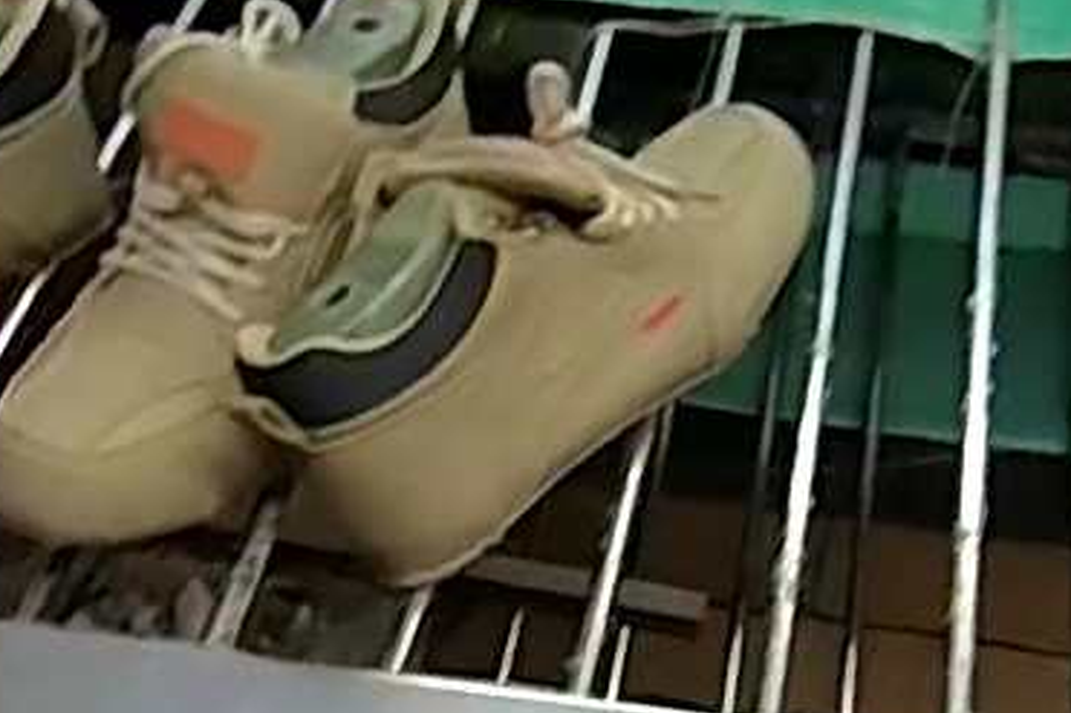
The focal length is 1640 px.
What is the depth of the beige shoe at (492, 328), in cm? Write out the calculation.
Edge pixels: (310, 502), (793, 128)
Real size parallel to the image plane ≈ 23.9 cm
Apparent size = √((793 − 310)² + (502 − 128)²) = 611 px
Distance from the camera = focal length × real size / apparent size = 1640 × 23.9 / 611 = 64.2 cm
